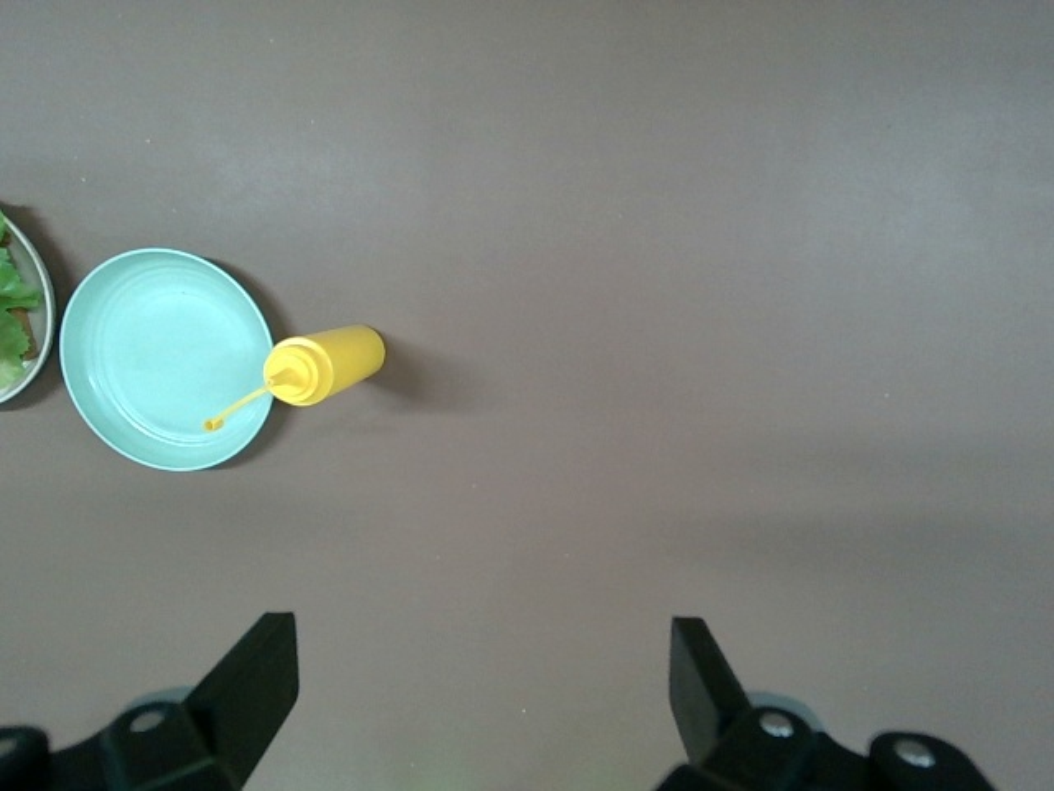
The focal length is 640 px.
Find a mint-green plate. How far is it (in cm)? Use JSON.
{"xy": [162, 338], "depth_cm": 57.6}
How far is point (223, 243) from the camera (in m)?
0.560
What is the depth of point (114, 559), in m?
0.626
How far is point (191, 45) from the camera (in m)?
0.531
